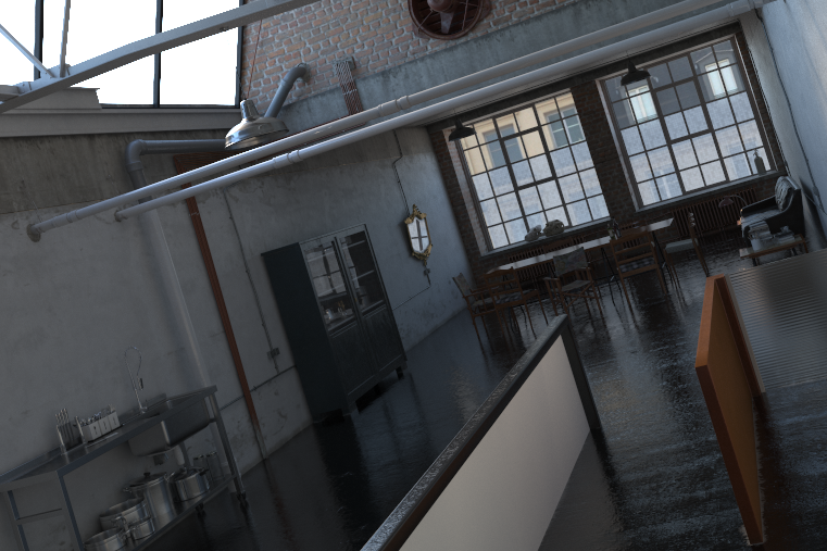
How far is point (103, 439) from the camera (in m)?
8.28
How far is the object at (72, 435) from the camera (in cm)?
830.4
